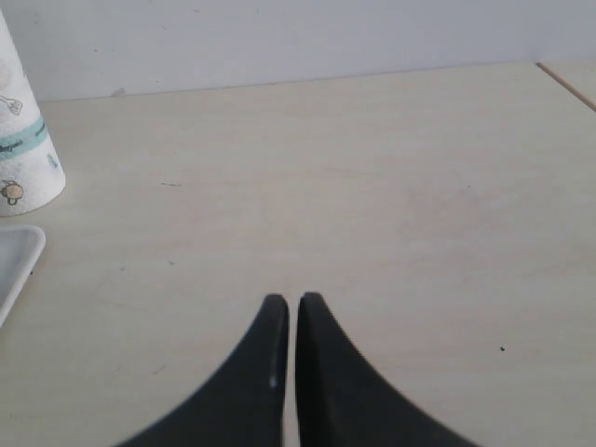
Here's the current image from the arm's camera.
Work out how far pixel (237, 203) is from the camera's viewpoint. Give it in cm.
About 43.7 cm.

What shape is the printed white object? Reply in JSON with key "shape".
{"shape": "cylinder"}

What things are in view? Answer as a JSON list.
["table", "paper towel roll", "light grey tray", "black gripper fingers"]

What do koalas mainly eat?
Eucalyptus leaves

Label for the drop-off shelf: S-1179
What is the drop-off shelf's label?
The drop-off shelf's label is S-1179.

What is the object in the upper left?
A roll of printed paper towels

What is the depth value of the roll at (23, 154), in cm?
About 42.3 cm.

